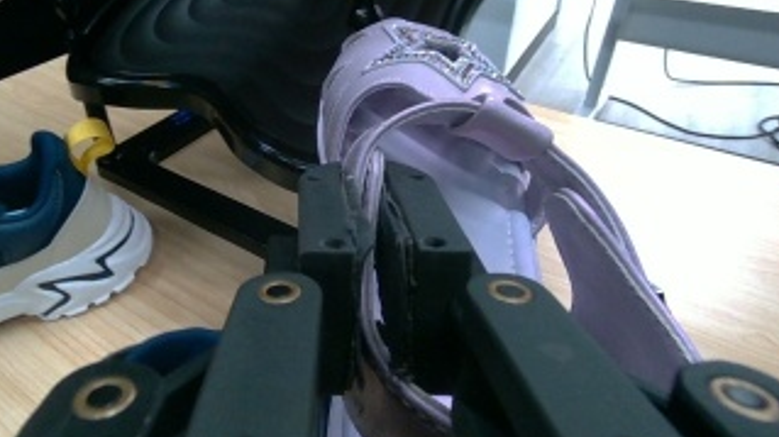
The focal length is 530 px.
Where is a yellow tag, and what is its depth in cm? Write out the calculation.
Pixel: (89, 133)
Endpoints: (71, 157), (105, 126)
Span in the image = √((105 − 71)² + (157 − 126)²) = 46 px
True span ≈ 2.7 cm
Distance from the camera = focal length × true span ÷ span in the image = 530 × 2.7 ÷ 46 = 31.1 cm
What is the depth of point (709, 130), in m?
1.622
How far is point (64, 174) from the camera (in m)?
0.304
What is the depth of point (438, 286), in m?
0.077
